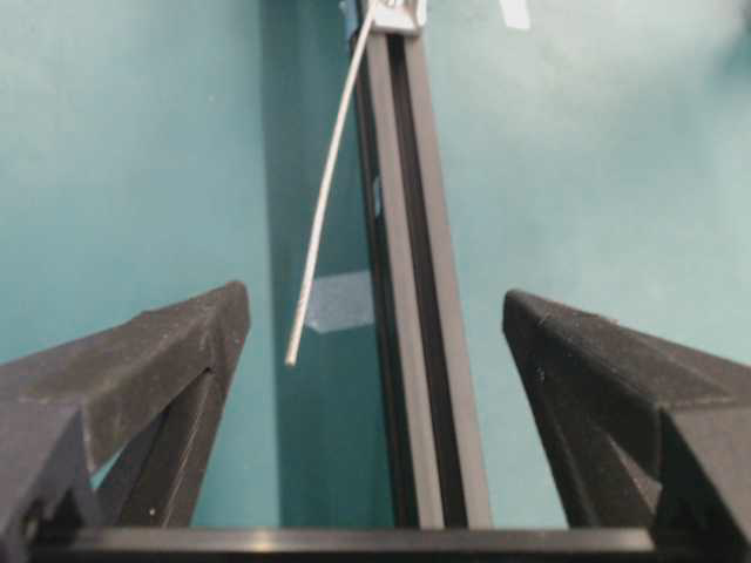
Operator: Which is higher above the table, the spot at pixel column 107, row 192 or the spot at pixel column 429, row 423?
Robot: the spot at pixel column 429, row 423
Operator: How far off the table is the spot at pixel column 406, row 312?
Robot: 1.4 inches
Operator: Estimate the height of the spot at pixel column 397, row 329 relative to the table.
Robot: 1.4 inches
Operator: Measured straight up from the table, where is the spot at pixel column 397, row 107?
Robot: 1.3 inches
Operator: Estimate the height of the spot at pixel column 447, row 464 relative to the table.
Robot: 1.2 inches
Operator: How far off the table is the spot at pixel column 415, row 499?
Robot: 1.3 inches
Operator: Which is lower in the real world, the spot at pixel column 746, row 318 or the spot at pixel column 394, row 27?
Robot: the spot at pixel column 746, row 318
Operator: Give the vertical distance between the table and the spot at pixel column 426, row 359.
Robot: 1.3 inches
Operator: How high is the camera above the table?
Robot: 8.4 inches
